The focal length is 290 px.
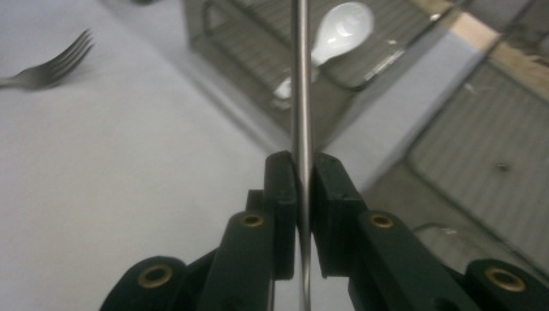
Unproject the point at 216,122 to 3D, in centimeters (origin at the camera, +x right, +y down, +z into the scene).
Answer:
(-4.4, -2.5, 21.5)

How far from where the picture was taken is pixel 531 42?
275mm

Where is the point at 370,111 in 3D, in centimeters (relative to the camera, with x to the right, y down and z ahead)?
(8.3, -3.8, 24.5)

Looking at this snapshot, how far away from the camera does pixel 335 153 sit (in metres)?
0.220

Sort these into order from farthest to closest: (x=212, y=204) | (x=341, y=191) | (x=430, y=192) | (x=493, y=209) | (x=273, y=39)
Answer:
1. (x=493, y=209)
2. (x=212, y=204)
3. (x=273, y=39)
4. (x=430, y=192)
5. (x=341, y=191)

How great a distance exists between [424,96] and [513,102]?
3.85 inches

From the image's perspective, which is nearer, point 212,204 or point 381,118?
point 212,204

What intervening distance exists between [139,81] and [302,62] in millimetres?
182

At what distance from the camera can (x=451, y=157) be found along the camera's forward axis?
9.29 inches

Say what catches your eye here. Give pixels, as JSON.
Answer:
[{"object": "thin metal rod", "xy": [299, 82]}]

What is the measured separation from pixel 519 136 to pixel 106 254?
1.136ft

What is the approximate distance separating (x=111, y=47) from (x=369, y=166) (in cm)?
22.8

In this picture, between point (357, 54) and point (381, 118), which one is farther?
point (357, 54)

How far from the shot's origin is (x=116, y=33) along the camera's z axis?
239 mm

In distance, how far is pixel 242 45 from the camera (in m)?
0.191

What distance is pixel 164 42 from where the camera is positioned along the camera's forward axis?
243mm

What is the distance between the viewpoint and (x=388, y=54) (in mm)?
280

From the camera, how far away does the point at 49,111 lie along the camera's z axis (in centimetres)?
19.7
